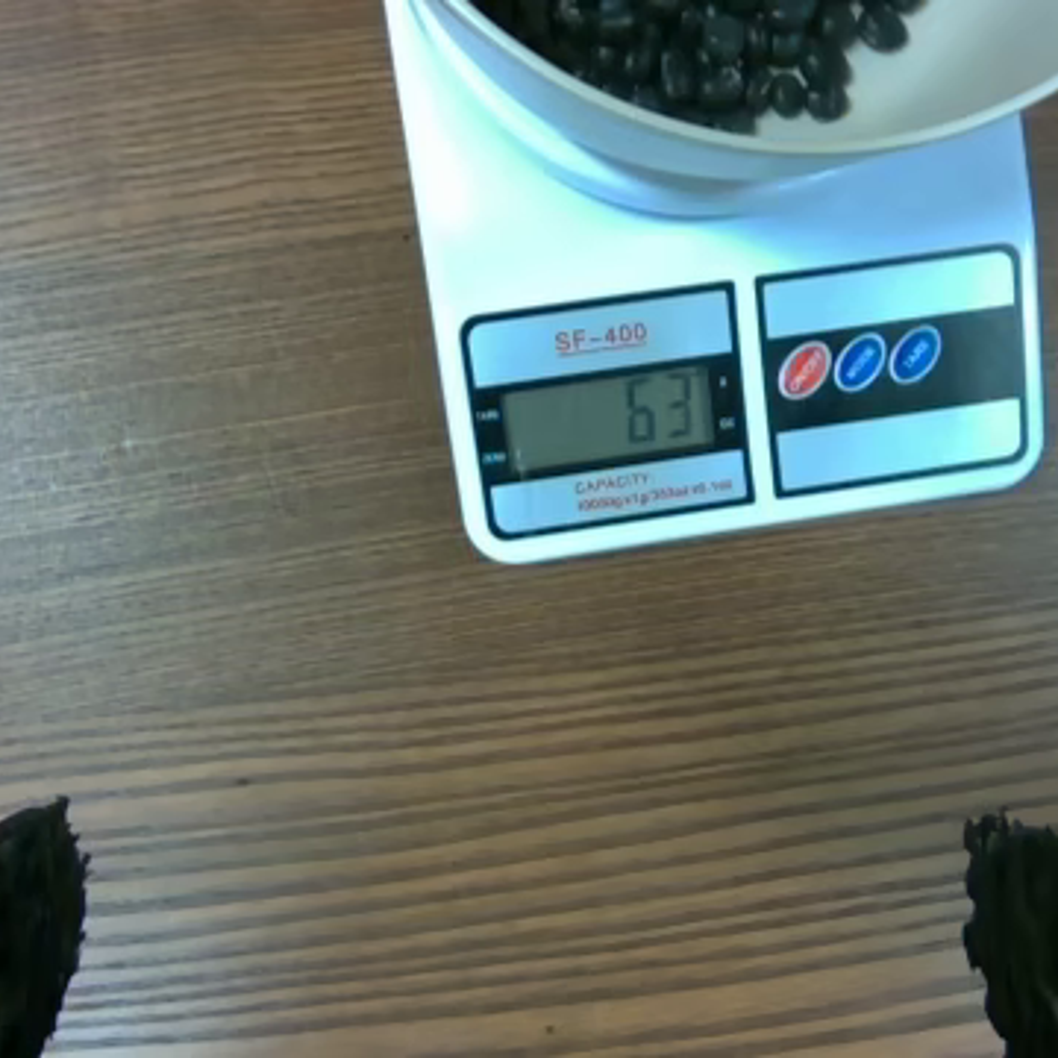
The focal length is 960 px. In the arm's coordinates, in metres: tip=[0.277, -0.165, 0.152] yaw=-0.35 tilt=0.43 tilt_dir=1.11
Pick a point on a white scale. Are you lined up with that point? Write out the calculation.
White scale: at (897, 471)
Spot straight below the gripper: (510, 637)
Gap right in the image ≈ 0.099 m
Gap up in the image ≈ 0.045 m
Image right, in the arm's axes = (cos(yaw), sin(yaw)) = (cos(-0.35), sin(-0.35)) = (0.939, -0.343)
Image up, in the arm's axes = (-sin(yaw), cos(yaw)) = (0.343, 0.939)
Move = gap right * image right + gap up * image up = 0.099 * (0.939, -0.343) + 0.045 * (0.343, 0.939) = (0.108, 0.008) m
Target = tip + move = (0.277, -0.165) + (0.108, 0.008) = (0.385, -0.157) m
Distance to move = sqrt(0.108^2 + 0.008^2) = 0.108 m
Lined up (within 0.02 m)? 0.108 >= 0.02, so no
